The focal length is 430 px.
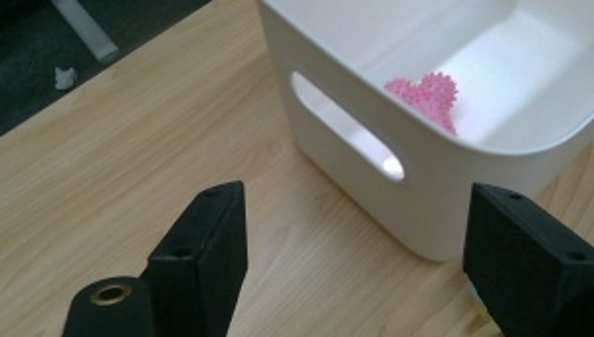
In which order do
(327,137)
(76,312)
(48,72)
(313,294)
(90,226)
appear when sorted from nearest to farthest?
(76,312) < (327,137) < (313,294) < (90,226) < (48,72)

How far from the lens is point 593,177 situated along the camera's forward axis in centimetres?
29.8

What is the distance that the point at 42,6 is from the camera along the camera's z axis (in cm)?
155.6

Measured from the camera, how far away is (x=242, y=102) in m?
0.37

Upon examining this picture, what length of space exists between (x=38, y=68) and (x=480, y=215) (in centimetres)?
159.2

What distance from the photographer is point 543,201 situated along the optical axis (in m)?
0.29

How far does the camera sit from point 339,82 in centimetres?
19.3

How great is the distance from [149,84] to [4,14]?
1.53 metres

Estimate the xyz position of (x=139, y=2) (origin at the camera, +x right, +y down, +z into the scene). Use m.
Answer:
(-0.536, -0.564, 1.519)

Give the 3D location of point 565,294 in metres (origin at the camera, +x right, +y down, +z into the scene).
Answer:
(0.043, 0.020, 0.066)

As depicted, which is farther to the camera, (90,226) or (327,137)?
(90,226)

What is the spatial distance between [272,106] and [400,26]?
128 mm

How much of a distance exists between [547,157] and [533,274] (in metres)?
0.10

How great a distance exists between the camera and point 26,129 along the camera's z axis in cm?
37.7

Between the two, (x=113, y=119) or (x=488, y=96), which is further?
(x=113, y=119)

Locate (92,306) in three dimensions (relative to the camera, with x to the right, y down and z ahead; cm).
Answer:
(-3.1, 2.1, 6.4)

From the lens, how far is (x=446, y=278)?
0.899 ft

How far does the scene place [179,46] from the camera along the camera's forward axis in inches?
16.14

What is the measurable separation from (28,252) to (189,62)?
0.664 ft

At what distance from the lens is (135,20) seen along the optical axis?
1.47 m

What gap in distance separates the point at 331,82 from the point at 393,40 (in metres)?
0.19

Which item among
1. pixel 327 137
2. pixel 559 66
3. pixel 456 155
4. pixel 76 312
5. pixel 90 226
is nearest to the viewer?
pixel 76 312

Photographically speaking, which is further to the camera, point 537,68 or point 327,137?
point 537,68
